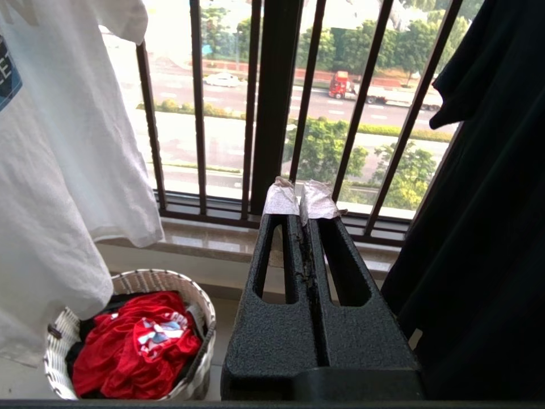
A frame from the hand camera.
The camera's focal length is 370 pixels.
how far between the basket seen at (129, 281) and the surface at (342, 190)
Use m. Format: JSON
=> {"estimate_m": 0.625}
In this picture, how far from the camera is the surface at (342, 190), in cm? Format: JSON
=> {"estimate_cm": 106.6}
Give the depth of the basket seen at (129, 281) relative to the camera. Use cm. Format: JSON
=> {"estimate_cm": 90.3}
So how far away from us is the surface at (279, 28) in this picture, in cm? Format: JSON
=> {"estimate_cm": 74.1}
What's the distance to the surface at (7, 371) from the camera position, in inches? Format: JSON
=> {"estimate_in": 44.3}
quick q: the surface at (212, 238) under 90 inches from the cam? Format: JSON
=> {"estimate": true}
